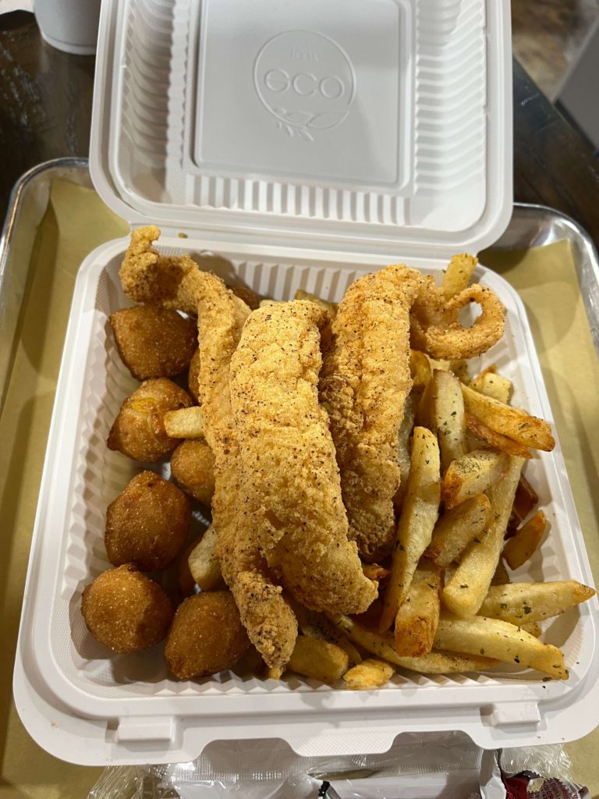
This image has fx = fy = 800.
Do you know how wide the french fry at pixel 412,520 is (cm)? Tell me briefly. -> Something like 1.4 cm.
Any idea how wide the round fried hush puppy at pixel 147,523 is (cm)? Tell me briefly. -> Something like 3.6 cm.
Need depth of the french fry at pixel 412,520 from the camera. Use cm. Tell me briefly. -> Approximately 32.4 cm.
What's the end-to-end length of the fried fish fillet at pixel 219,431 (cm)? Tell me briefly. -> Looks like 19.2 cm.
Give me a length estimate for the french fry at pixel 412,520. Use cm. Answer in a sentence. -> I make the french fry at pixel 412,520 about 8.1 cm.
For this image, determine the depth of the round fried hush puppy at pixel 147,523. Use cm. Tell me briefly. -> 34.3 cm, roughly.
